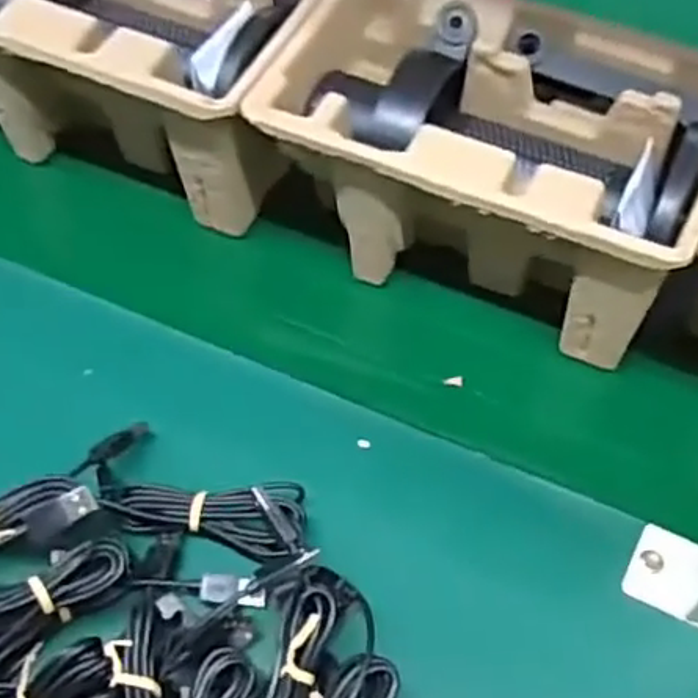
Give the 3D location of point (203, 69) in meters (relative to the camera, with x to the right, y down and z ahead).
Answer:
(-0.075, -0.142, 0.499)

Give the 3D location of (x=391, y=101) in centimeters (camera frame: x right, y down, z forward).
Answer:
(2.2, -12.4, 48.6)

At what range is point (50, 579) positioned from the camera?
39.6 cm

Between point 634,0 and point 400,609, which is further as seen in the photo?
point 634,0

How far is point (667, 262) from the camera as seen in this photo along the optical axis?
418 mm

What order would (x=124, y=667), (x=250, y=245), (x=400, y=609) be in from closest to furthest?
(x=124, y=667), (x=400, y=609), (x=250, y=245)

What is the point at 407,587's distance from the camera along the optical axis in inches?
17.67

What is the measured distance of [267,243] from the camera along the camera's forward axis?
590 millimetres

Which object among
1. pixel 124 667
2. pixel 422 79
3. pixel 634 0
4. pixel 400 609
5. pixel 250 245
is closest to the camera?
pixel 124 667

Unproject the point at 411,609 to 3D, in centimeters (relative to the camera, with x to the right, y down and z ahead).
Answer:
(3.1, 13.0, 44.6)

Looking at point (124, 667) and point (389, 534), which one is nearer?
point (124, 667)

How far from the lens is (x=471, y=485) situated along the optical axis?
0.474m

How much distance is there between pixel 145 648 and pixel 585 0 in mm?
674

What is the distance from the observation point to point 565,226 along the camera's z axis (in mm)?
426

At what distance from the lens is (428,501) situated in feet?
1.535

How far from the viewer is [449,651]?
0.442 meters

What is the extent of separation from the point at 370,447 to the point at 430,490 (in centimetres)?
3.8

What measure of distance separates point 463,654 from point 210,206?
0.936 feet

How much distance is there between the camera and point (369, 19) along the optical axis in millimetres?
538

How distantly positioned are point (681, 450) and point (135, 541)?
296 mm

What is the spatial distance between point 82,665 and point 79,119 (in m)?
0.336

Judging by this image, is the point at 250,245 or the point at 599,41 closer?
the point at 599,41

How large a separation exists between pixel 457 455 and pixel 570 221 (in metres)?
0.133
